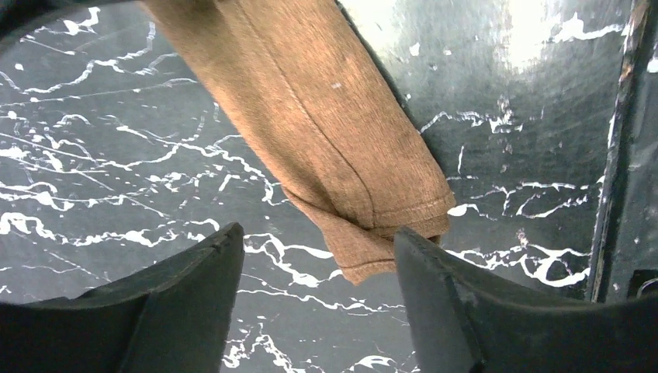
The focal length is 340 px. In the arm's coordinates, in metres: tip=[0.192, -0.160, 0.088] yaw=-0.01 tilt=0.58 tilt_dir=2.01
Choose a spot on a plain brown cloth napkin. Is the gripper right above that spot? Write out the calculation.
Plain brown cloth napkin: pixel (272, 52)
Where the gripper would land: (346, 183)
Error right in the picture ≈ -0.044 m
Error up in the picture ≈ 0.075 m
Picture right, in the arm's axes = (cos(yaw), sin(yaw)) = (cos(-0.01), sin(-0.01)) = (1.000, -0.010)
Picture up, in the arm's axes = (-sin(yaw), cos(yaw)) = (0.010, 1.000)
Move = error right × picture right + error up × picture up = -0.044 × (1.000, -0.010) + 0.075 × (0.010, 1.000) = (-0.043, 0.075) m
Goal = tip + move = (0.192, -0.160) + (-0.043, 0.075) = (0.149, -0.085) m
Distance to move = √((-0.043)² + 0.075²) = 0.086 m
Lined up (within 0.02 m)? 0.086 ≥ 0.02, so no
